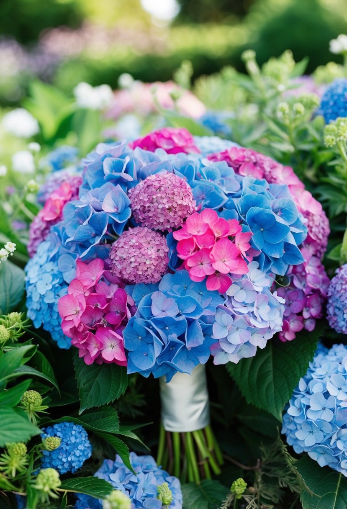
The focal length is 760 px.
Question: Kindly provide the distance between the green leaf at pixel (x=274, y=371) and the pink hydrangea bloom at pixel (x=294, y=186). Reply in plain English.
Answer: The green leaf at pixel (x=274, y=371) and the pink hydrangea bloom at pixel (x=294, y=186) are 24.5 centimetres apart.

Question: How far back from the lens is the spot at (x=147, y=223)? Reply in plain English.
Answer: The z-distance from the camera to the spot at (x=147, y=223) is 89.8 centimetres.

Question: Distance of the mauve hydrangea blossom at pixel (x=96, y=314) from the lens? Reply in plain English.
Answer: By my estimate, the mauve hydrangea blossom at pixel (x=96, y=314) is 89.2 centimetres from the camera.

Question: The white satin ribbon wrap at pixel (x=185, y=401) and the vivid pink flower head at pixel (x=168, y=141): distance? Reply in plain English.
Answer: A string stretched from the white satin ribbon wrap at pixel (x=185, y=401) to the vivid pink flower head at pixel (x=168, y=141) would measure 34.9 centimetres.

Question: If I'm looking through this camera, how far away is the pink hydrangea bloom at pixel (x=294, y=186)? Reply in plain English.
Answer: The estimated depth of the pink hydrangea bloom at pixel (x=294, y=186) from the camera is 101.1 centimetres.

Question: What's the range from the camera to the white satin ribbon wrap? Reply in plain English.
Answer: Seen from the camera, the white satin ribbon wrap lies at a depth of 97.8 centimetres.

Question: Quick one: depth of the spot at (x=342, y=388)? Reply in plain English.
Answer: Looking through the camera, the spot at (x=342, y=388) is about 91.6 centimetres away.

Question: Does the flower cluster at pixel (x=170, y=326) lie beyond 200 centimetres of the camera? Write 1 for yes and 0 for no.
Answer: 0

